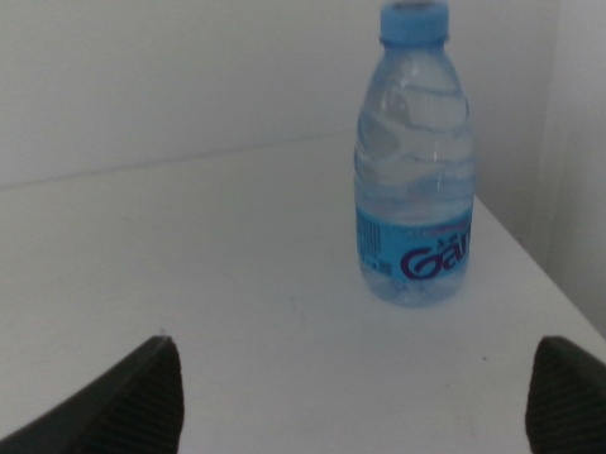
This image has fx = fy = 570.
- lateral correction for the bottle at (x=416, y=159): right
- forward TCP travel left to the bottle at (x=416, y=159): 0.17 m
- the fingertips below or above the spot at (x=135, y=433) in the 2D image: above
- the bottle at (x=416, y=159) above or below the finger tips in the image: above
